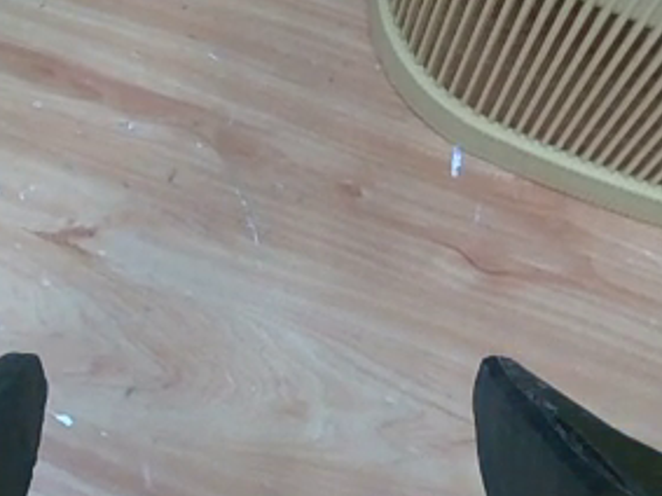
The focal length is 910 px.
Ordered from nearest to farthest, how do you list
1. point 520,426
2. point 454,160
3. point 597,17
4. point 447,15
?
point 520,426, point 597,17, point 447,15, point 454,160

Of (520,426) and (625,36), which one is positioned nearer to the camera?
(520,426)

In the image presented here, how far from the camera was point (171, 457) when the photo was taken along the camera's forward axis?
32.7 cm

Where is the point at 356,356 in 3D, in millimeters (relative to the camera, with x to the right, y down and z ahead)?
(9, 41, 344)

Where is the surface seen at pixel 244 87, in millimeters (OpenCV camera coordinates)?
(-36, -66, 377)

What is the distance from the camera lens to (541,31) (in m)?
0.30

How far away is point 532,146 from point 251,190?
11.1cm

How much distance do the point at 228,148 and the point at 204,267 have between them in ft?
0.17

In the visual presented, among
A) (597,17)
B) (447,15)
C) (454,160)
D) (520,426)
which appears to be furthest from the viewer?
(454,160)

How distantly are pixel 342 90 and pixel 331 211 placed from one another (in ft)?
0.18

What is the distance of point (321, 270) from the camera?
35.4cm

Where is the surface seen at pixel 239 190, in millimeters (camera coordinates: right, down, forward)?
(-37, -23, 362)

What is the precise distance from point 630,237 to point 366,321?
11.2 centimetres

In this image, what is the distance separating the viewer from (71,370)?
0.34 meters

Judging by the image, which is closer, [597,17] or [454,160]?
[597,17]

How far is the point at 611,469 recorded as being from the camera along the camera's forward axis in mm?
98

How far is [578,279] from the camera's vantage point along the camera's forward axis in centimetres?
36.0

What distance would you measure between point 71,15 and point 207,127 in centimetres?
7.9

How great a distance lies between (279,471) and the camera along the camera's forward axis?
0.33 m

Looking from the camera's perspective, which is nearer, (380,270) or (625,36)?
(625,36)

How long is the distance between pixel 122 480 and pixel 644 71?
0.744ft

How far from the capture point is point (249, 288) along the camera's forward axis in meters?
0.35

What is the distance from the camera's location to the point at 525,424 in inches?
4.79
